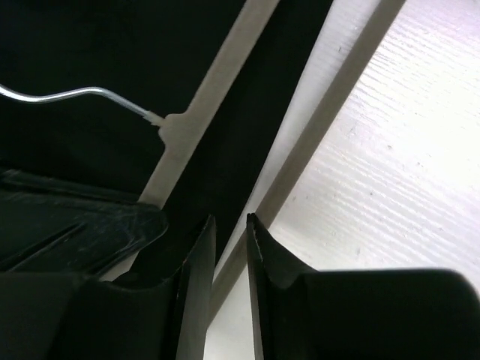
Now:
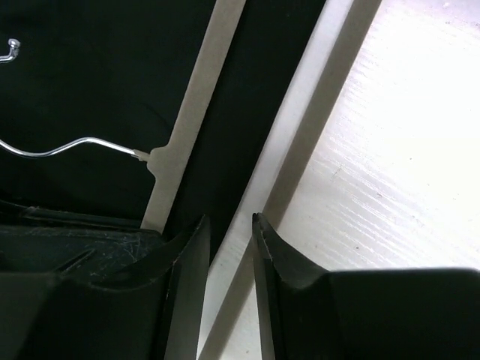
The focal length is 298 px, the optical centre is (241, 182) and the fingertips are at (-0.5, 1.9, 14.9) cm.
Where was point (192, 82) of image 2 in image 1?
[224, 50]
